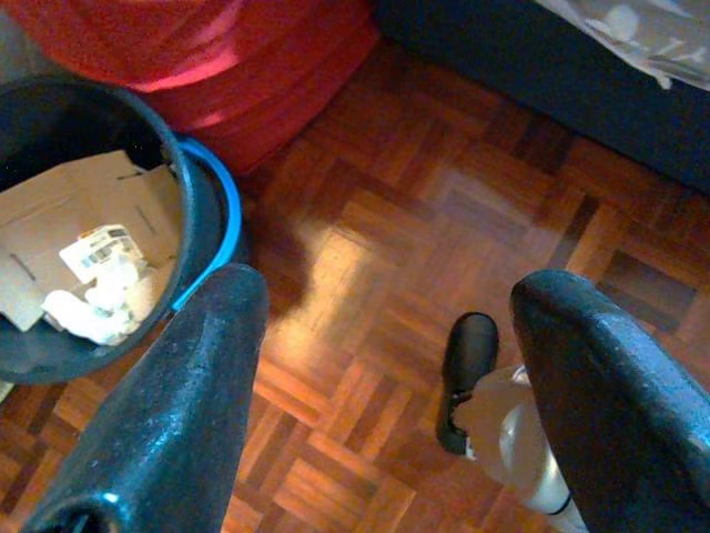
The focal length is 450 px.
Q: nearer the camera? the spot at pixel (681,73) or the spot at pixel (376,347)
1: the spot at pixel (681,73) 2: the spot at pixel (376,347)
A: 1
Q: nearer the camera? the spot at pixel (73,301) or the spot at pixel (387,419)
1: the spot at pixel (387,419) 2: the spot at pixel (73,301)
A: 2
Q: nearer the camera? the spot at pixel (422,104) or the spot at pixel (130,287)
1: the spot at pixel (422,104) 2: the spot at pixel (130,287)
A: 2
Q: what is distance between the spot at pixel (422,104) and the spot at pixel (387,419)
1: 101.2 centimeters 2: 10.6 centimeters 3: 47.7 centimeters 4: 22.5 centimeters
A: 3
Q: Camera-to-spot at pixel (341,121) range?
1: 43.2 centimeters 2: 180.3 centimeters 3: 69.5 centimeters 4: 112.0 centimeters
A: 3
